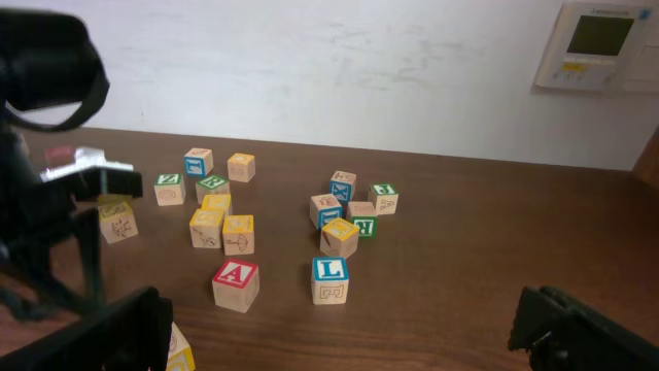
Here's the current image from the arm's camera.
depth from camera for pixel 489,170
59.7 cm
Looking at this photo, what's the depth of pixel 360,32?
53.9 cm
is pixel 517,110 behind pixel 449,244 depth-wise
Answer yes or no.
Yes
distance from camera to pixel 51,313?
27.2 cm
How far from pixel 517,110 is pixel 449,244?
34.9 cm
So how far away from us is pixel 527,55 in this picture?
55.6 cm
